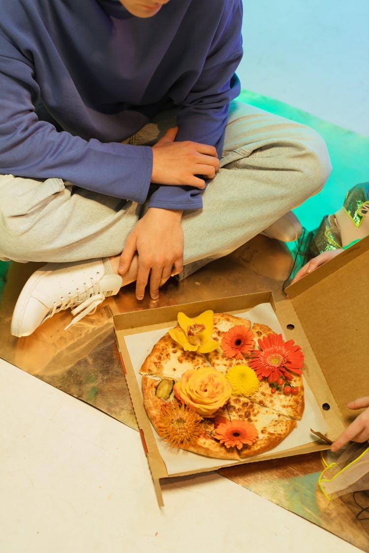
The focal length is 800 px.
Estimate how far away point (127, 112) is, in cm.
162.2
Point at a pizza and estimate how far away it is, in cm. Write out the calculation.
Pixel: (223, 386)
Endpoints: (142, 377), (302, 394)
Apparent size = √((302 − 142)² + (394 − 377)²) = 161 px
Actual size ≈ 30.0 cm
Distance = focal length × actual size ÷ apparent size = 800 × 30.0 ÷ 161 = 149.1 cm
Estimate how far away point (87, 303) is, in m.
1.611
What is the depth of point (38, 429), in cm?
150.1
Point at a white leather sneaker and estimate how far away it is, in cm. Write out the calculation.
Pixel: (63, 293)
Endpoints: (13, 315), (112, 271)
Apparent size = √((112 − 13)² + (315 − 271)²) = 108 px
Actual size ≈ 21.6 cm
Distance = focal length × actual size ÷ apparent size = 800 × 21.6 ÷ 108 = 160.0 cm
